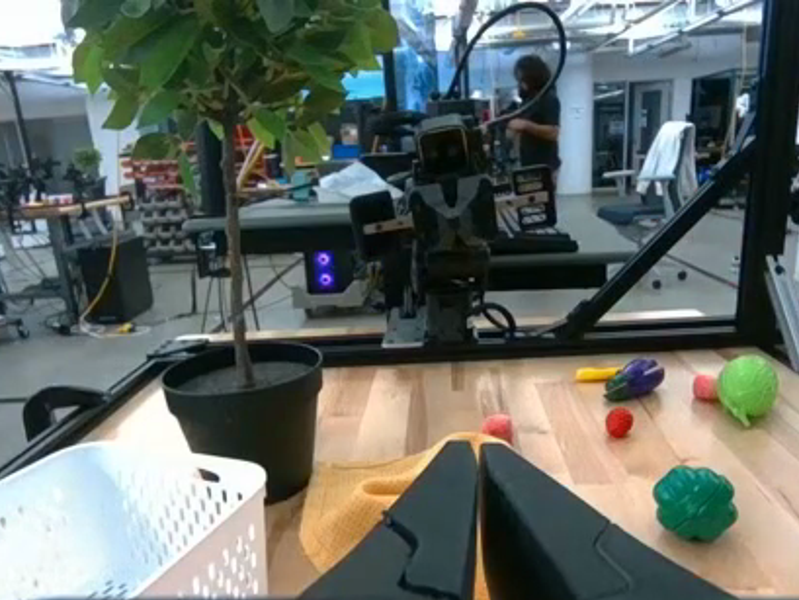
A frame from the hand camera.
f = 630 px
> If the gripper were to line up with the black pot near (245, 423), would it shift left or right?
left
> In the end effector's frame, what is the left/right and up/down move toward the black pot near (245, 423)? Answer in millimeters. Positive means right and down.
-139, 149
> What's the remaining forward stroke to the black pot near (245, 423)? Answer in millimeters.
325
